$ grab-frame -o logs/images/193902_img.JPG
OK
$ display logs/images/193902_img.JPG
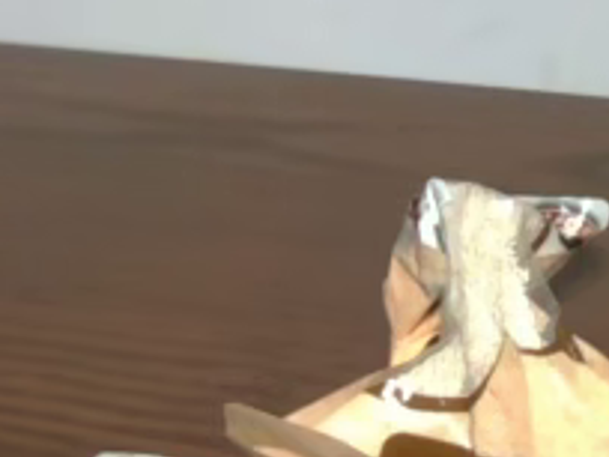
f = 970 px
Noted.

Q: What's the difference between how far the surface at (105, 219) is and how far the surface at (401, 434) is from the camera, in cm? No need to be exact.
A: approximately 21 centimetres
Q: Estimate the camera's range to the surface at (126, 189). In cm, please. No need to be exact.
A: approximately 53 centimetres
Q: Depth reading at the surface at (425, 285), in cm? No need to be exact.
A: approximately 37 centimetres
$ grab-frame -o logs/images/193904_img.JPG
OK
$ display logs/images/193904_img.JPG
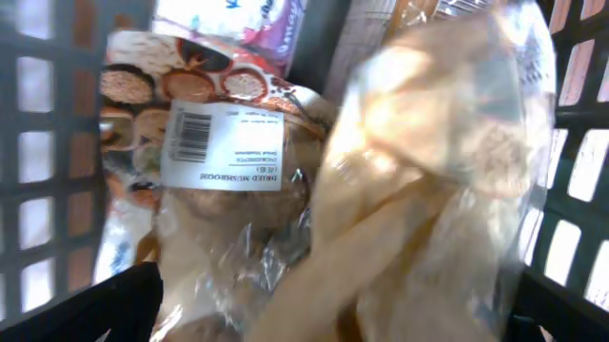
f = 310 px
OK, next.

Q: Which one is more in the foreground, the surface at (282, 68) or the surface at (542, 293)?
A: the surface at (542, 293)
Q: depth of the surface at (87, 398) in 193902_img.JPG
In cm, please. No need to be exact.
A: approximately 39 centimetres
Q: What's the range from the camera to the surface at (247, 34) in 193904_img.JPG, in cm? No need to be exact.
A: approximately 18 centimetres
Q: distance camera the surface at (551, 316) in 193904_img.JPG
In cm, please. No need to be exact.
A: approximately 7 centimetres
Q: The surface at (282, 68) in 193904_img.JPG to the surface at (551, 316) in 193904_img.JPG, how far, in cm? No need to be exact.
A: approximately 17 centimetres
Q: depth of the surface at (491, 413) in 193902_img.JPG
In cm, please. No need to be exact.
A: approximately 32 centimetres
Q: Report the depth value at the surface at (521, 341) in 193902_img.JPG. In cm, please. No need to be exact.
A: approximately 34 centimetres
